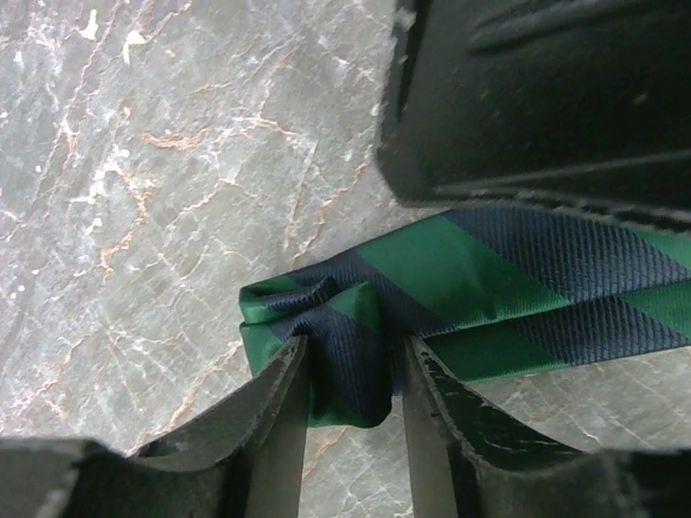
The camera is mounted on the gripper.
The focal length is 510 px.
Is the dark green-and-navy plaid fabric necktie at pixel (530, 291) inside 0.03 meters of the manipulator's finger tips?

No

